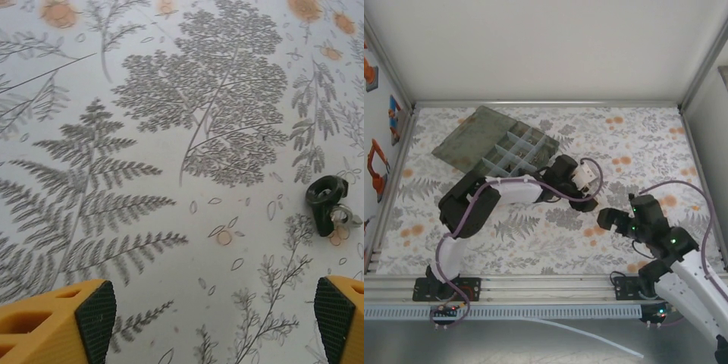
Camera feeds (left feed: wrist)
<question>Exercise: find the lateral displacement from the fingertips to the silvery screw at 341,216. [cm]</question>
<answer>7.2 cm to the right</answer>
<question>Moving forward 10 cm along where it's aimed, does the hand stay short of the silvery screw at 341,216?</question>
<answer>no</answer>
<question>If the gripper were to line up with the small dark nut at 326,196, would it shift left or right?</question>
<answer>right</answer>
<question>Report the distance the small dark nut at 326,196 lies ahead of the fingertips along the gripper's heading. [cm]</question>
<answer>7.1 cm</answer>
